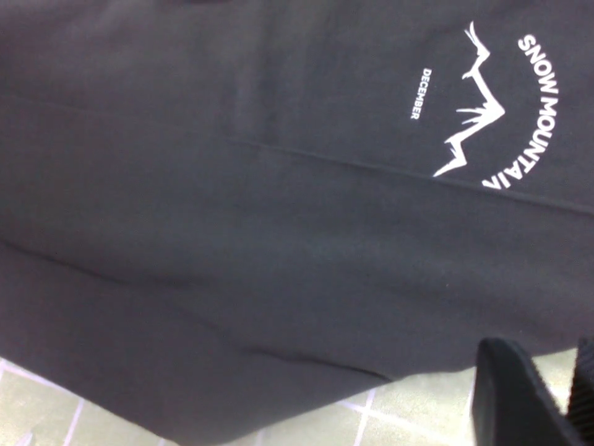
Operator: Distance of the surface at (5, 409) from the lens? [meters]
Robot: Approx. 0.324m.
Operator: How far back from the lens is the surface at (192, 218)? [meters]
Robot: Approx. 0.323m.
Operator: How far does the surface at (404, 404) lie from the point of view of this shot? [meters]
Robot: Approx. 0.287m.
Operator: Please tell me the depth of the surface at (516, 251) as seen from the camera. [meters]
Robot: Approx. 0.292m.
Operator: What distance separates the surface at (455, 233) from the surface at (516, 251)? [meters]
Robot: Approx. 0.034m.
